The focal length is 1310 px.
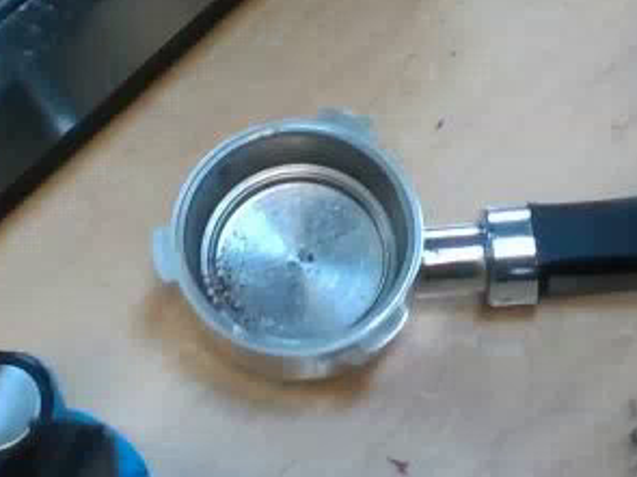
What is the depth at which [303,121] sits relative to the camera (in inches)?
12.91

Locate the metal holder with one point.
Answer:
(299, 244)

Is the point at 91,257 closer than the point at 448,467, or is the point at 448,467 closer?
the point at 448,467

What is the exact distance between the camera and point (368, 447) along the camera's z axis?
32.6 cm

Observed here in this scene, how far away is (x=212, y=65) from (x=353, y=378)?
109 millimetres

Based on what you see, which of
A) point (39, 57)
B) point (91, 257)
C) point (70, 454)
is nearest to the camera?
point (70, 454)

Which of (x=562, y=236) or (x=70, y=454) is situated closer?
(x=70, y=454)

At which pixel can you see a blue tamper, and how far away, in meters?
(7,421), 0.252 meters

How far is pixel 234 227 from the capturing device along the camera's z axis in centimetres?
33.4

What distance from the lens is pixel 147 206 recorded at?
361 millimetres

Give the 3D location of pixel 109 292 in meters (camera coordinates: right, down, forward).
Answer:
(-0.055, 0.014, 0.347)

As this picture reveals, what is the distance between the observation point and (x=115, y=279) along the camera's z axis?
0.349 metres

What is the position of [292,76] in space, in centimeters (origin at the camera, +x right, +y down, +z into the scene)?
(-0.8, -4.8, 38.5)

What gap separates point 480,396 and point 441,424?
13 mm

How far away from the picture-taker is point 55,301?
345 millimetres

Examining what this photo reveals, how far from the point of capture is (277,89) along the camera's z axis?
15.05 inches

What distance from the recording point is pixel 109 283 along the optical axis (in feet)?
1.141

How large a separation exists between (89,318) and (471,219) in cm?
10.6

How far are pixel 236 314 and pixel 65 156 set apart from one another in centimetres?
8.1
